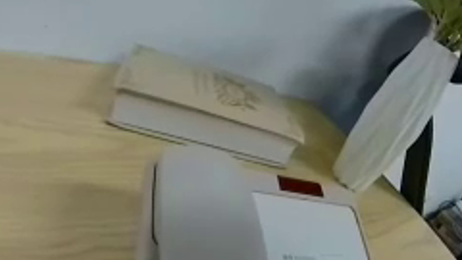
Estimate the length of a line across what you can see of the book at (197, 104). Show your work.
True size ~ 22.7 cm
Edge pixels: (112, 81), (303, 134)
Size in pixels = sqrt((303 - 112)**2 + (134 - 81)**2) = 198 px
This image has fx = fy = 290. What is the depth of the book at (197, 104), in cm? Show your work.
Depth = focal length * true size / size in pixels = 290 * 22.7 / 198 = 33.2 cm
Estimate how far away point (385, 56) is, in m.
0.605
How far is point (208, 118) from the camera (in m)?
0.314
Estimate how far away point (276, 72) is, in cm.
54.3
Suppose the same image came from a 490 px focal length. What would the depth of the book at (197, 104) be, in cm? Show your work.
Depth = focal length * true size / size in pixels = 490 * 22.7 / 198 = 56.2 cm
